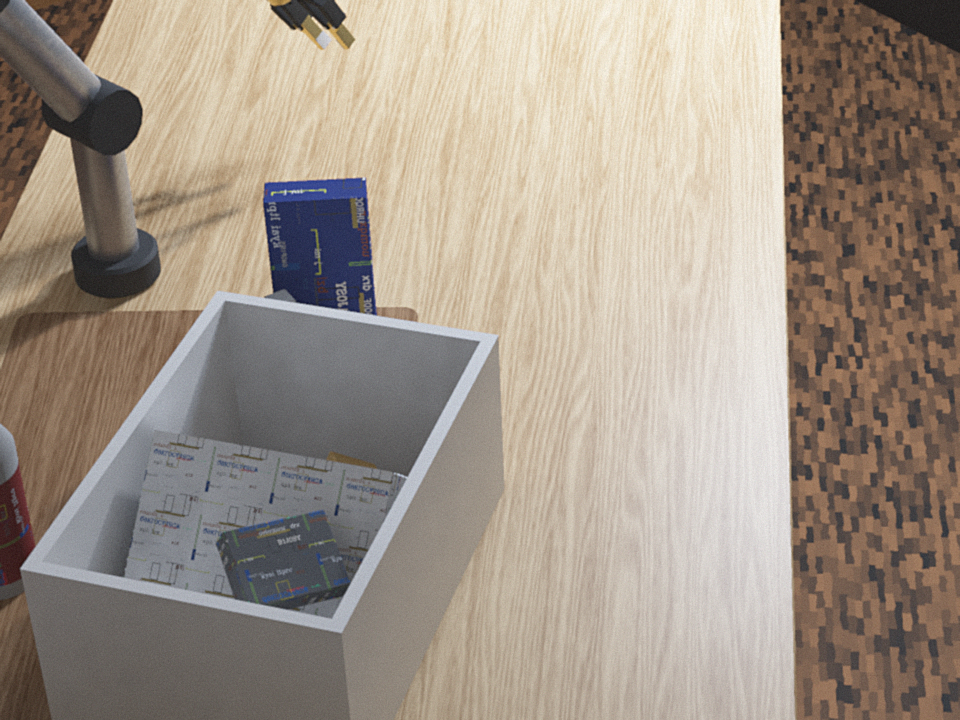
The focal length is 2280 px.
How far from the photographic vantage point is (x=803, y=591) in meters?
3.213

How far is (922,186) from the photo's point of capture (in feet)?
13.277

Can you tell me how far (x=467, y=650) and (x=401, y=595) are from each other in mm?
120

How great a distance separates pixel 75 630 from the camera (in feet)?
5.724

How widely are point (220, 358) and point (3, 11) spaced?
37.6cm

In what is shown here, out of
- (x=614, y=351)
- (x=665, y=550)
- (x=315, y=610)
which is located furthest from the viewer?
(x=614, y=351)

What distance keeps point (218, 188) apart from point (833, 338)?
1.502 m

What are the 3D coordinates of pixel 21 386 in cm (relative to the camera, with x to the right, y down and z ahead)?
(-44.1, 2.5, 219.2)

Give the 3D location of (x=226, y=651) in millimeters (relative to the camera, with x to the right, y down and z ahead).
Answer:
(-190, 218, 1705)

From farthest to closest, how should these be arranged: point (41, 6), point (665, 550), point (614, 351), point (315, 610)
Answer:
point (41, 6), point (614, 351), point (665, 550), point (315, 610)

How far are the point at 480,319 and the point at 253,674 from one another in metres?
0.633

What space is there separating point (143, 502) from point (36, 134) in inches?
101.47

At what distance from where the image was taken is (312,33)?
8.079 ft

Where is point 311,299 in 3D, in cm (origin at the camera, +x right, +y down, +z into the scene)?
(-16.0, -5.8, 216.9)

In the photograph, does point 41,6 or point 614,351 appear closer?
point 614,351

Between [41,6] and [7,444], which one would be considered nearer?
[7,444]

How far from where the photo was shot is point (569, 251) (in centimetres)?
234.5

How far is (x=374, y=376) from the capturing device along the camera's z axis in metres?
1.996

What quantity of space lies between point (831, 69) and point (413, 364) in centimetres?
259.1

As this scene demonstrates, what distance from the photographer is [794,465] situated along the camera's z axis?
3437 millimetres

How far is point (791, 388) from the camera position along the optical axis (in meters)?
3.590

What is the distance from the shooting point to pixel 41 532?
6.619ft
